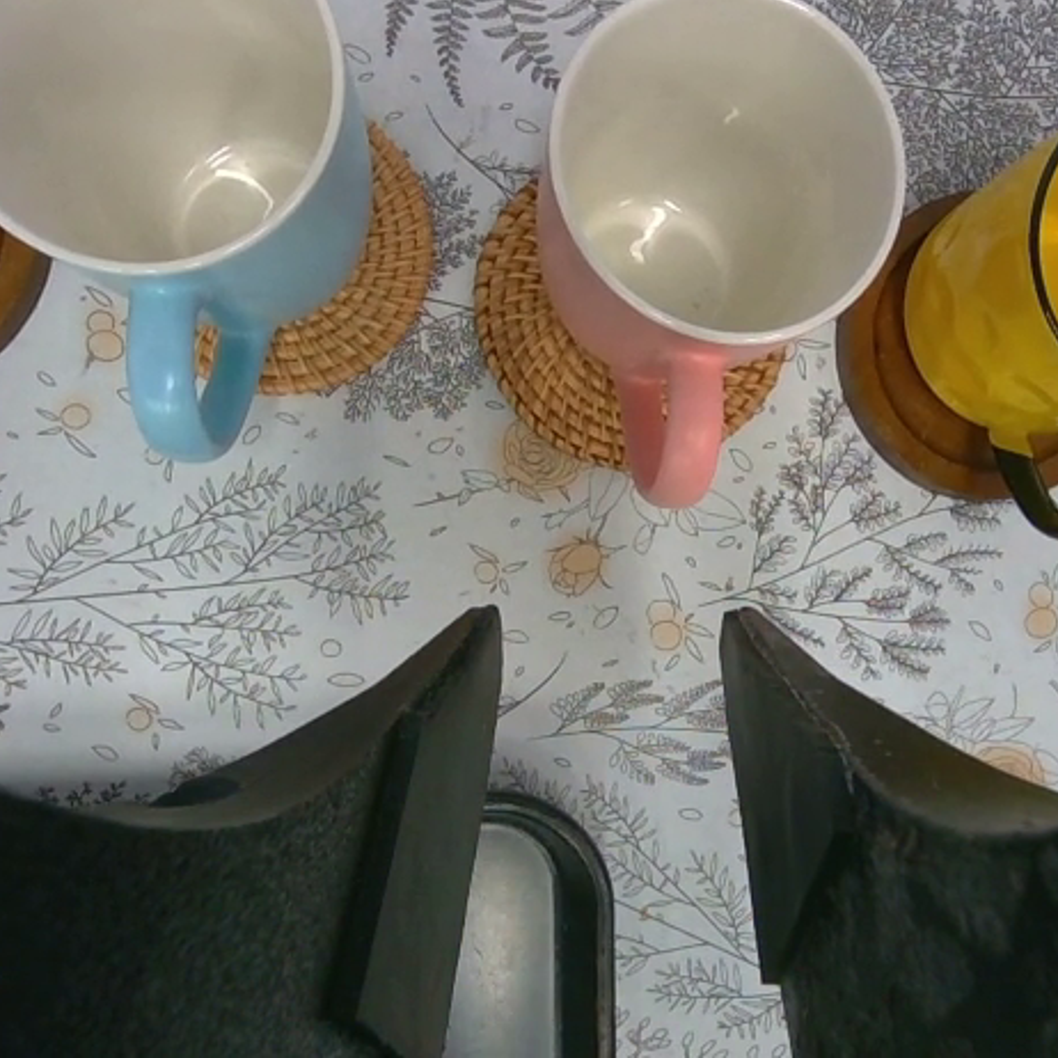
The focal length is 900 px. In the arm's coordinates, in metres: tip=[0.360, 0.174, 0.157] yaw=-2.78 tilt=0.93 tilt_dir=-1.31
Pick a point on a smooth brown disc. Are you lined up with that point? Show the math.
Smooth brown disc: at (887, 406)
Where the gripper would land if lowered vertically: (555, 598)
Gap right in the image ~ 0.112 m
Gap up in the image ~ 0.065 m
Image right, in the arm's axes = (cos(yaw), sin(yaw)) = (cos(-2.78), sin(-2.78)) = (-0.935, -0.354)
Image up, in the arm's axes = (-sin(yaw), cos(yaw)) = (0.354, -0.935)
Move = gap right * image right + gap up * image up = 0.112 * (-0.935, -0.354) + 0.065 * (0.354, -0.935) = (-0.082, -0.100) m
New position = tip + move = (0.360, 0.174) + (-0.082, -0.100) = (0.278, 0.074) m
Length of the move = sqrt((-0.082)**2 + (-0.100)**2) = 0.129 m
Lined up (within 0.02 m)? 0.129 >= 0.02, so no
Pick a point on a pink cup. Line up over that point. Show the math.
Pink cup: at (722, 166)
Where the gripper would land if lowered vertically: (555, 598)
Gap right in the image ~ 0.045 m
Gap up in the image ~ 0.126 m
Image right, in the arm's axes = (cos(yaw), sin(yaw)) = (cos(-2.78), sin(-2.78)) = (-0.935, -0.354)
Image up, in the arm's axes = (-sin(yaw), cos(yaw)) = (0.354, -0.935)
Move = gap right * image right + gap up * image up = 0.045 * (-0.935, -0.354) + 0.126 * (0.354, -0.935) = (0.003, -0.134) m
New position = tip + move = (0.360, 0.174) + (0.003, -0.134) = (0.363, 0.040) m
Length of the move = sqrt(0.003**2 + (-0.134)**2) = 0.134 m
Already lined up (within 0.02 m)? 0.134 >= 0.02, so no
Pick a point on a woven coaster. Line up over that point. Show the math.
Woven coaster: at (534, 349)
Where the gripper would land if lowered vertically: (555, 598)
Gap right in the image ~ -0.008 m
Gap up in the image ~ 0.081 m
Image right, in the arm's axes = (cos(yaw), sin(yaw)) = (cos(-2.78), sin(-2.78)) = (-0.935, -0.354)
Image up, in the arm's axes = (-sin(yaw), cos(yaw)) = (0.354, -0.935)
Move = gap right * image right + gap up * image up = -0.008 * (-0.935, -0.354) + 0.081 * (0.354, -0.935) = (0.036, -0.073) m
New position = tip + move = (0.360, 0.174) + (0.036, -0.073) = (0.396, 0.101) m
Length of the move = sqrt(0.036**2 + (-0.073)**2) = 0.081 m
Already lined up (within 0.02 m)? 0.081 >= 0.02, so no
